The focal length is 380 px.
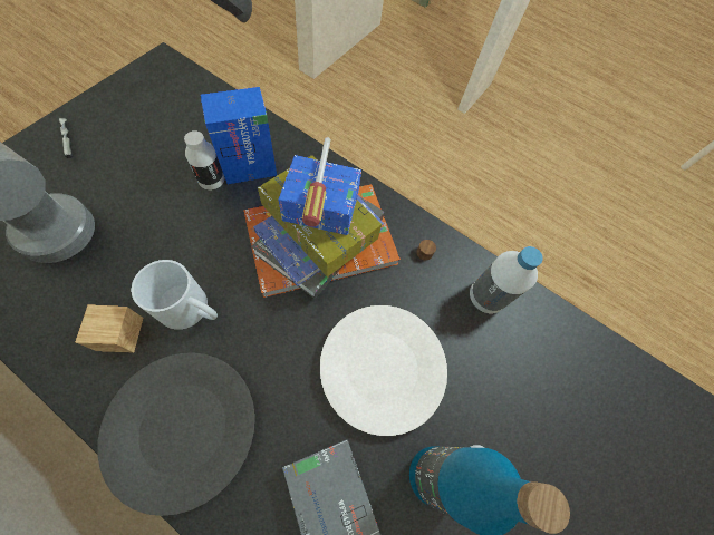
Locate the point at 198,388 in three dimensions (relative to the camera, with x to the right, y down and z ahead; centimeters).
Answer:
(-23.3, 17.7, 56.3)

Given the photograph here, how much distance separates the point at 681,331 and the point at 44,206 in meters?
1.849

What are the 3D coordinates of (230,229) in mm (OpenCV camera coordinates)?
(-225, -68, 681)

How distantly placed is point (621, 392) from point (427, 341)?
32.3 cm

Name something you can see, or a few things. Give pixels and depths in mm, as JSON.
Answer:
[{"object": "box", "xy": [335, 198], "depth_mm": 527}, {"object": "mug", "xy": [166, 290], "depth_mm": 619}, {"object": "plate", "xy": [383, 370], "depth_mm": 595}]

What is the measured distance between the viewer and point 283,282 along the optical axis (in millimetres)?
625

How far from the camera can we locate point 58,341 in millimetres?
578

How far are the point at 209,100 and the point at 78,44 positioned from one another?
1.705 meters

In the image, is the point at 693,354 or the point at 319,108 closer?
the point at 693,354

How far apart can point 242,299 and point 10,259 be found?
383mm

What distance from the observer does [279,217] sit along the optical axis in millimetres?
597

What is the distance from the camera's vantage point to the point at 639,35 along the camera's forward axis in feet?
6.919

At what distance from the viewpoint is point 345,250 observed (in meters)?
0.558

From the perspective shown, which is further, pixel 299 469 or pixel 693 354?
pixel 693 354

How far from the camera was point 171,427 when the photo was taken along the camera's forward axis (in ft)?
1.768

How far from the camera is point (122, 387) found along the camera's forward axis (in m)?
0.539

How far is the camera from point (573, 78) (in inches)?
75.29

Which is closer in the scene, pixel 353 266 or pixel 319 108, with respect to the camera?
pixel 353 266
